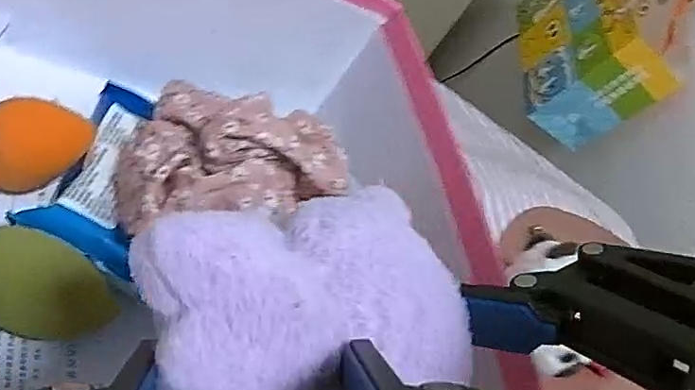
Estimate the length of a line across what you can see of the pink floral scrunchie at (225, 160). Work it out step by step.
Actual size ≈ 8.8 cm
Edges: (117, 162), (335, 141)
Size in pixels = √((335 - 117)² + (162 - 141)²) = 219 px
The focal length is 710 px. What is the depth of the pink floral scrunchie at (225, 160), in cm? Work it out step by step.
Depth = focal length × actual size / size in pixels = 710 × 8.8 / 219 = 28.5 cm
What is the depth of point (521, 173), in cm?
53.5
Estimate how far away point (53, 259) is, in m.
0.248
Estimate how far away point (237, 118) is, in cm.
26.9
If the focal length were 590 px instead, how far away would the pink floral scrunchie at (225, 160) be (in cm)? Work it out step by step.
Depth = focal length × actual size / size in pixels = 590 × 8.8 / 219 = 23.7 cm
